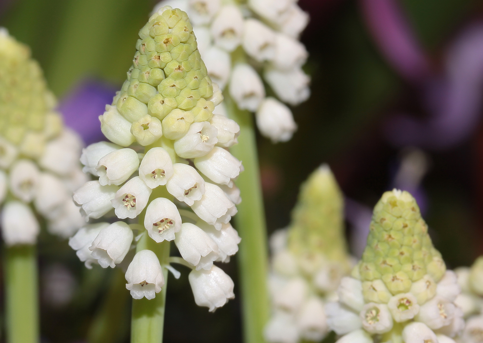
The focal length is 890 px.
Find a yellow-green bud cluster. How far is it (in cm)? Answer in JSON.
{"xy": [164, 81], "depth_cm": 8.8}
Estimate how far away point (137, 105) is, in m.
0.089
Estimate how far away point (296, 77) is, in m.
0.127
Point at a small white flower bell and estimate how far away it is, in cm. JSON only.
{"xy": [144, 275], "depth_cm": 8.7}
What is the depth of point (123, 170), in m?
0.088
